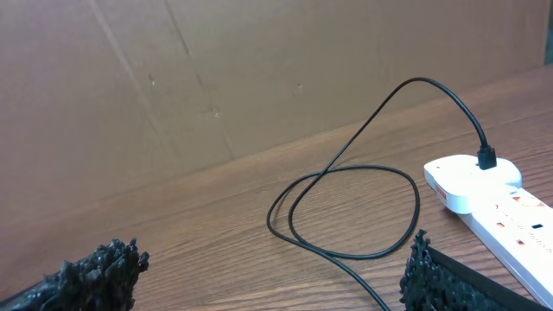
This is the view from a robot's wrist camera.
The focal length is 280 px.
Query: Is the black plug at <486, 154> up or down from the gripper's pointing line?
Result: Down
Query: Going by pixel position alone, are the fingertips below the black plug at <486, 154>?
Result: Yes
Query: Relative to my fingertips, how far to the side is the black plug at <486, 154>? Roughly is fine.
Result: Right: 20 centimetres
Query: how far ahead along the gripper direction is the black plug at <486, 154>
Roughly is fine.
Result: 17 centimetres
